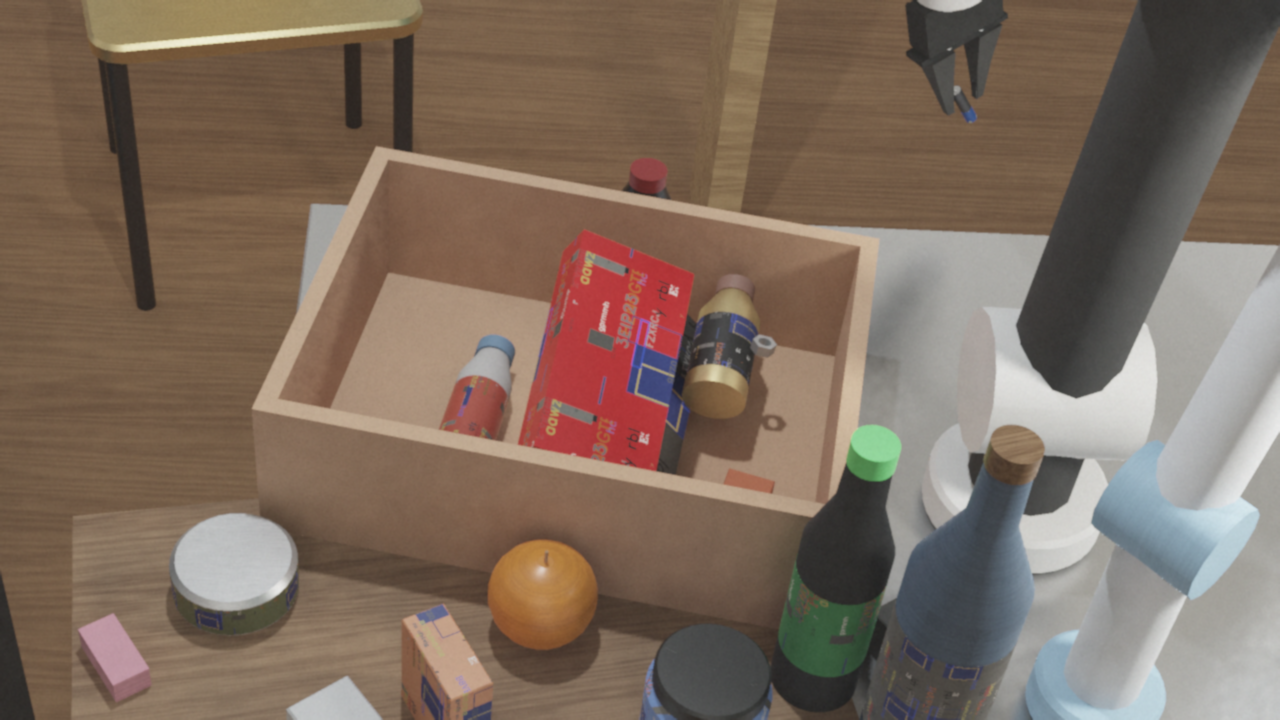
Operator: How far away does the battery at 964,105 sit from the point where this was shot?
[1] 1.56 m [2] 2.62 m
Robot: [1] 1.56 m
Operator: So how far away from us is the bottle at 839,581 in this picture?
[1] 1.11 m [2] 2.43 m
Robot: [1] 1.11 m
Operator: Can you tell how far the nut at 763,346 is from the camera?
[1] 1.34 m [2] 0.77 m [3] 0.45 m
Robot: [1] 1.34 m
